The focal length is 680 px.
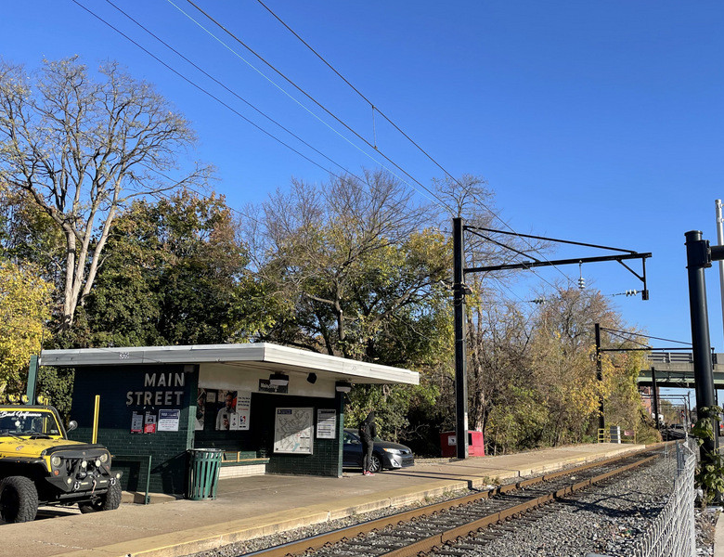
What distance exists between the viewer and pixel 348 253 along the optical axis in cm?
3010

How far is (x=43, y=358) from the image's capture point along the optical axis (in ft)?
50.5

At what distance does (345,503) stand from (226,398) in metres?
5.77

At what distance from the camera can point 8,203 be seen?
34714mm

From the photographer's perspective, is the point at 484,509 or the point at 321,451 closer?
the point at 484,509

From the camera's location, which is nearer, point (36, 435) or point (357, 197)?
point (36, 435)

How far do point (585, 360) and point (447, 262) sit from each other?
22.2 m

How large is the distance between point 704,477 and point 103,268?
30116 mm

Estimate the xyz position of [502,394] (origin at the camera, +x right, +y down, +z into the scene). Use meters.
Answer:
(7.63, 6.28, 36.70)

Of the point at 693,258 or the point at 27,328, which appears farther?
the point at 27,328

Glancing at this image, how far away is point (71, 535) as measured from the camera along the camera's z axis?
922 cm

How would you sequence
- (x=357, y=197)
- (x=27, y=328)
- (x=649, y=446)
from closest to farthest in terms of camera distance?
(x=27, y=328) → (x=357, y=197) → (x=649, y=446)

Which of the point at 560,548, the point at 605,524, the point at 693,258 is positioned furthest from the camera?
the point at 693,258

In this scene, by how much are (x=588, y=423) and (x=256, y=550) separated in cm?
4903

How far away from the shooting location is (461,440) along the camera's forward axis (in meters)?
22.7

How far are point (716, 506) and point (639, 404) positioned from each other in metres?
56.4

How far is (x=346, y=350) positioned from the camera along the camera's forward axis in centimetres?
3012

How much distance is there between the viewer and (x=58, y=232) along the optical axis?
117 feet

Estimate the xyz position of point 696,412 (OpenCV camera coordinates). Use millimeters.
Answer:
(7286, 2924, 14667)

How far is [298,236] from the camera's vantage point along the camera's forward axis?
3064 cm

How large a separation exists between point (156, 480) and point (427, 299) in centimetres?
1870

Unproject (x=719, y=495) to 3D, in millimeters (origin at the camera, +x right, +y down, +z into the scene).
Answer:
(7696, 4665, 14431)

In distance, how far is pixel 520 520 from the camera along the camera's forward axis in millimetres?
12137
